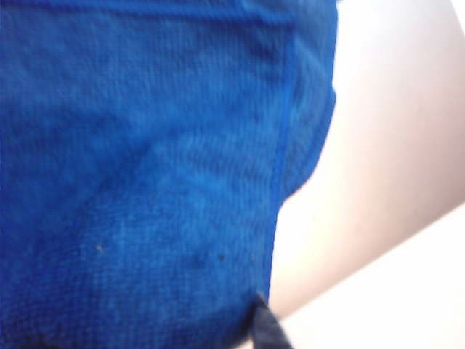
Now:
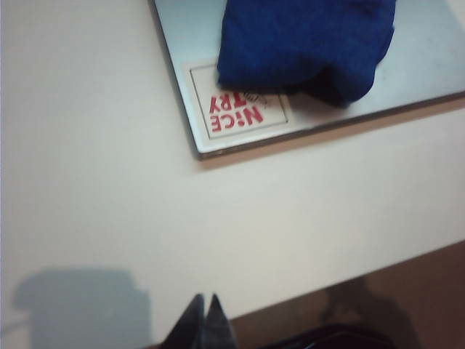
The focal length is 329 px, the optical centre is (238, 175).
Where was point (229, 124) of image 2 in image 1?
out of view
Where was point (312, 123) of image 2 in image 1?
out of view
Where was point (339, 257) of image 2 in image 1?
out of view
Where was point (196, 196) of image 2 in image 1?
out of view
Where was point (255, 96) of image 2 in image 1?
out of view
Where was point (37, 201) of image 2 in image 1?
out of view
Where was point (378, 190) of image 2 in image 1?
out of view
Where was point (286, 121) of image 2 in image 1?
out of view
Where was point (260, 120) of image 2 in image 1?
out of view
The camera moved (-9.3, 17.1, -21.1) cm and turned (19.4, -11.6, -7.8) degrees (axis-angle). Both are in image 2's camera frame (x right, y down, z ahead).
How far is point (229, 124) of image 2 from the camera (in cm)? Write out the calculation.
Same point in image 1: out of view, so can't triangulate
Estimated depth ≈ 30.6 cm
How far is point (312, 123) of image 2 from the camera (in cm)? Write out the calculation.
Same point in image 1: out of view, so can't triangulate
Estimated depth ≈ 31.5 cm
